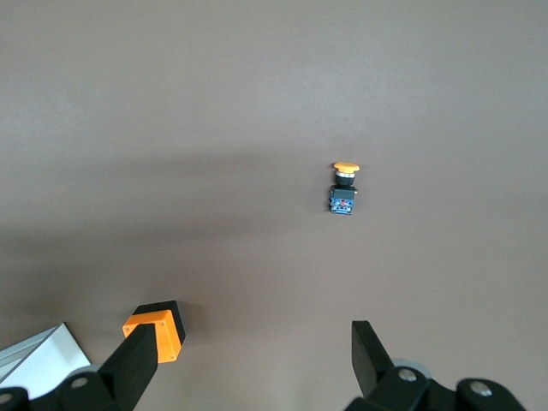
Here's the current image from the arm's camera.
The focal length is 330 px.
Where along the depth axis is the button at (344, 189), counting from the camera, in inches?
20.2 inches
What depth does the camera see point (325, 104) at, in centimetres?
50.3 centimetres
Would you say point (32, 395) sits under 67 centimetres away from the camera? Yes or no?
yes
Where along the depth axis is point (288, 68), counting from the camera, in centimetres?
49.1 centimetres
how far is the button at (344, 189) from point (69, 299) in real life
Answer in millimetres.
512 millimetres
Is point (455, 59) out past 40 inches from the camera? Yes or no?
no
